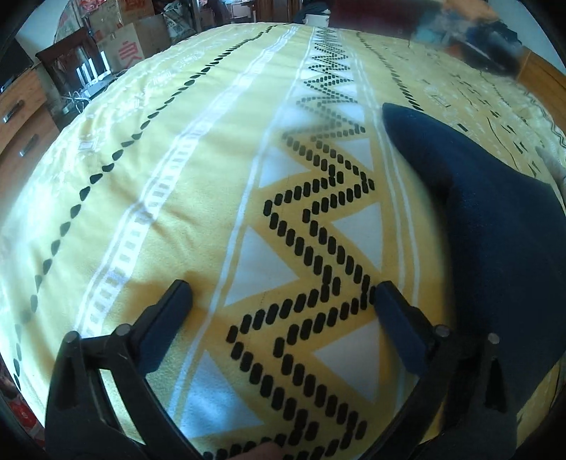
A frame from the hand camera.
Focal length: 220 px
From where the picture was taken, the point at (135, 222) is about 0.12 m away.
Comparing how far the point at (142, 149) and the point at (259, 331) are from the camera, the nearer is the point at (259, 331).
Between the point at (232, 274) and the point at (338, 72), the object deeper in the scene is the point at (338, 72).
